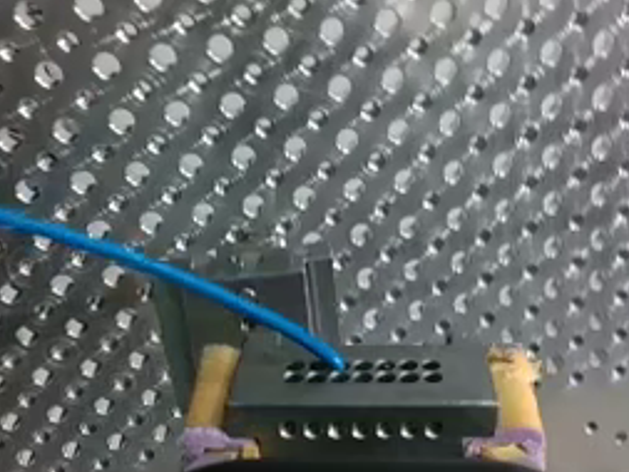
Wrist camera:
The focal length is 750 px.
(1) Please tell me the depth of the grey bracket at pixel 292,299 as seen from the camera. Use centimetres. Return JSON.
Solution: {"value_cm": 18.1}
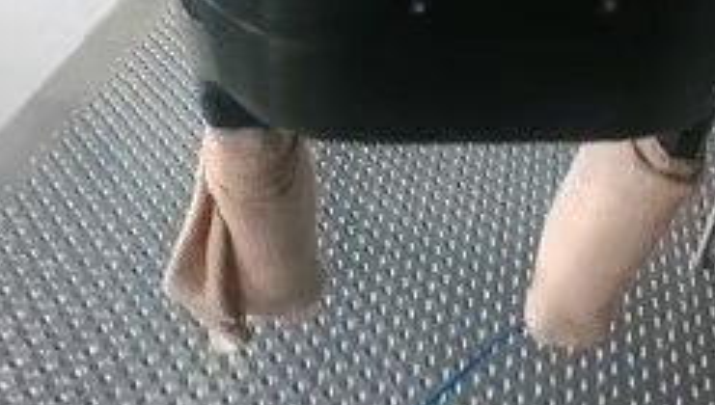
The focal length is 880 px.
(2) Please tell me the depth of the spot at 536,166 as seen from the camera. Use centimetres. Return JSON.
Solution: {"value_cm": 76.4}
